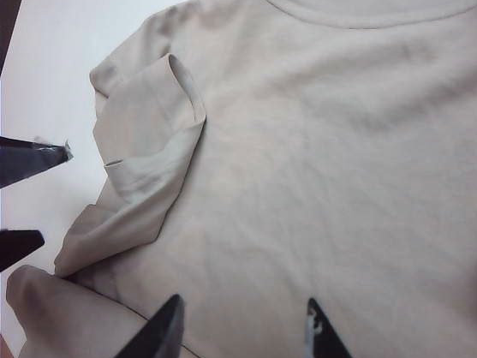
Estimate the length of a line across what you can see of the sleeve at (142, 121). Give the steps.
Actual size ≈ 20.6 cm
Opposite edges: (118, 252), (163, 10)
Size in pixels = √((163 - 118)² + (252 - 10)²) = 246 px
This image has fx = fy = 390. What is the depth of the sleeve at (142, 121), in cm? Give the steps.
Depth = focal length × actual size / size in pixels = 390 × 20.6 / 246 = 32.7 cm
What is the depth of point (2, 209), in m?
0.557
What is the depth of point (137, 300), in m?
0.319
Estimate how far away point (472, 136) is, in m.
0.177
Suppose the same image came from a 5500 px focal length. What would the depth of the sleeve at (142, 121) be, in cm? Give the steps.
Depth = focal length × actual size / size in pixels = 5500 × 20.6 / 246 = 460.6 cm
